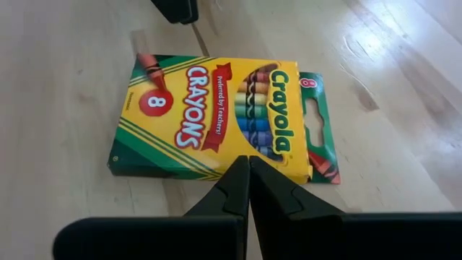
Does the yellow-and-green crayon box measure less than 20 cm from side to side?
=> Yes.
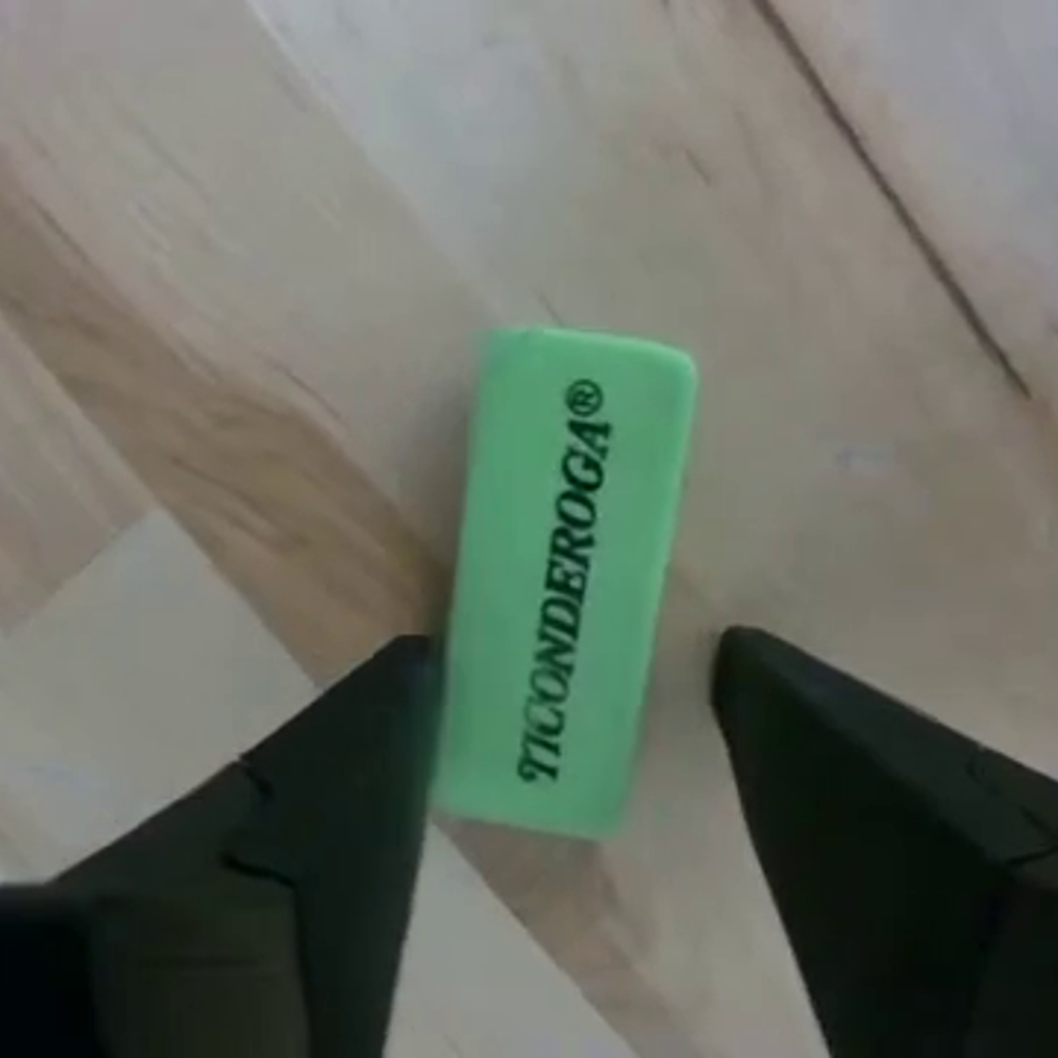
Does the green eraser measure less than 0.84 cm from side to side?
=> No.
